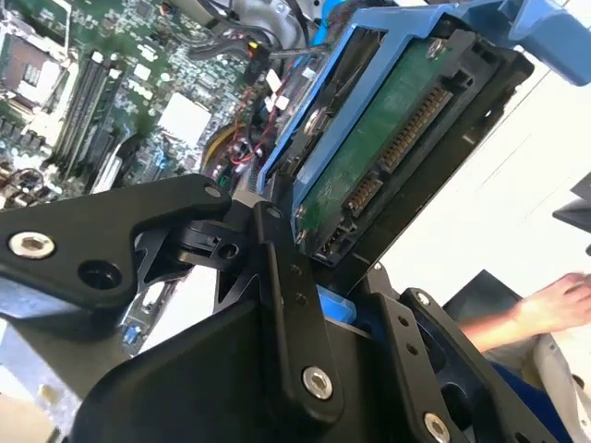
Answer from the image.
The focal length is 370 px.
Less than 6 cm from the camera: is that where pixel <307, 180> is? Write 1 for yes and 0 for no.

0

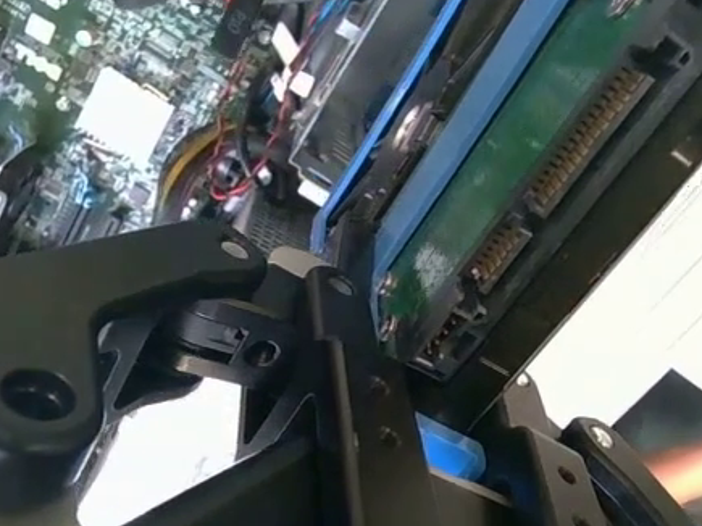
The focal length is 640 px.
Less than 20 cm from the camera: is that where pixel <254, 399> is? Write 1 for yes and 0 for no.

1

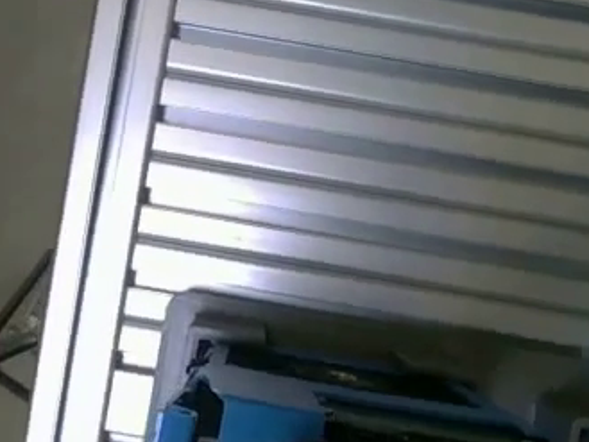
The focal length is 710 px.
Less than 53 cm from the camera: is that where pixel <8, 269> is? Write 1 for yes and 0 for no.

0

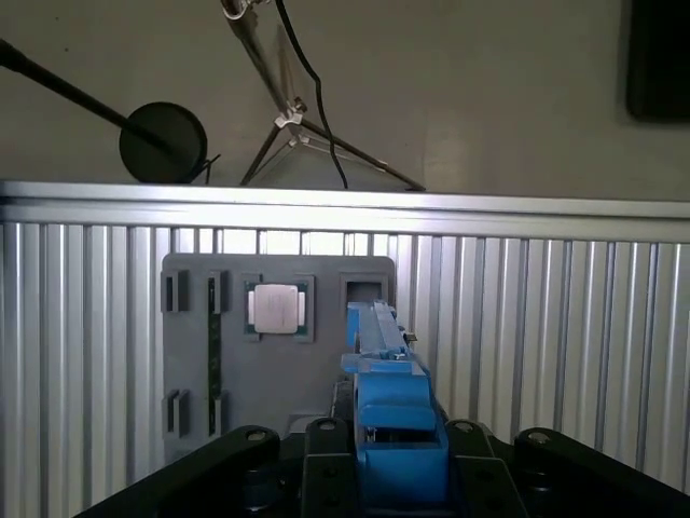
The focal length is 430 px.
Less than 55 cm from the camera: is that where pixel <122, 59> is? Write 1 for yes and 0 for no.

0

